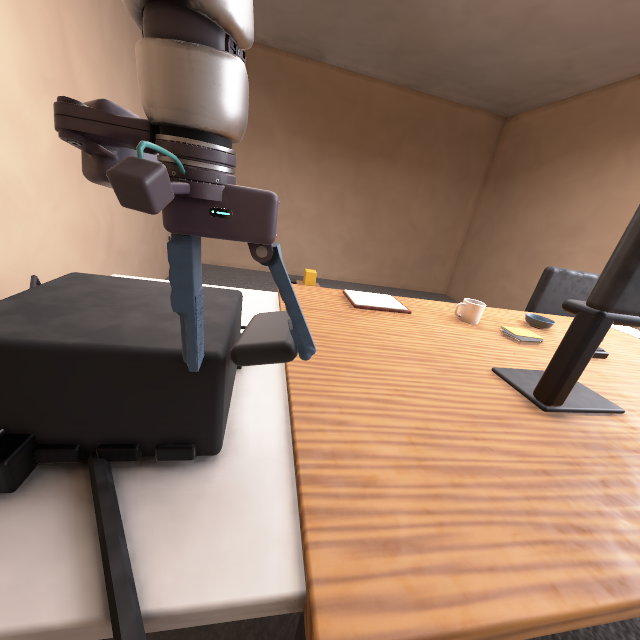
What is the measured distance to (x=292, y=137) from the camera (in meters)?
3.853

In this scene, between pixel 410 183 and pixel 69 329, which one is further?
pixel 410 183

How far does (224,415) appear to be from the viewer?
414 millimetres

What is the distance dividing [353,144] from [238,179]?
171.4cm

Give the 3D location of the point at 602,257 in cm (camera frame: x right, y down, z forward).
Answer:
(289.0, -63.9, 286.5)

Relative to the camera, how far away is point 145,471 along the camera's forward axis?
38.3cm

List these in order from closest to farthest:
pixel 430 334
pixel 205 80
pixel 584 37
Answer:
pixel 205 80
pixel 430 334
pixel 584 37

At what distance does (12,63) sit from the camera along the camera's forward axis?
3.958ft

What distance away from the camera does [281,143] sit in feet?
12.662

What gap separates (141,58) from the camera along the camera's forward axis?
0.191 meters

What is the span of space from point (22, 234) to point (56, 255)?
0.799 feet

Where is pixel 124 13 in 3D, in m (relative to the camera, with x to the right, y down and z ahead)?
(-1.404, -2.201, 2.011)

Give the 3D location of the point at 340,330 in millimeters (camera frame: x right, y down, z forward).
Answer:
(66, 34, 905)

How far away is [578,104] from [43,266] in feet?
17.248

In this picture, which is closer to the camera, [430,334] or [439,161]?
[430,334]

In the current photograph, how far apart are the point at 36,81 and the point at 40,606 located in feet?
6.821

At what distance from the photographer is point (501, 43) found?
263.5 centimetres

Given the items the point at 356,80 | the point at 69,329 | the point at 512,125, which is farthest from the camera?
the point at 512,125

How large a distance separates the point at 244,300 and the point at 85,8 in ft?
6.910

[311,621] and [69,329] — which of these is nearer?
[311,621]

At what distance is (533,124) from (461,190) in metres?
1.099

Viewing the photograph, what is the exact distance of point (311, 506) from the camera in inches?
14.28

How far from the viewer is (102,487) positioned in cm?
33.7
